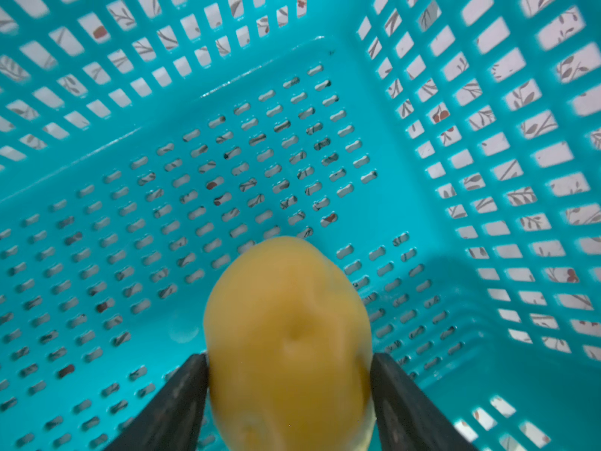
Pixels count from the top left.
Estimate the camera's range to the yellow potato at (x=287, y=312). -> 3.2in or so.
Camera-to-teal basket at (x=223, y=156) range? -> The teal basket at (x=223, y=156) sits about 5.2in away.
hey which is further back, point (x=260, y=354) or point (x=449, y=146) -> Point (x=449, y=146), it's more distant.
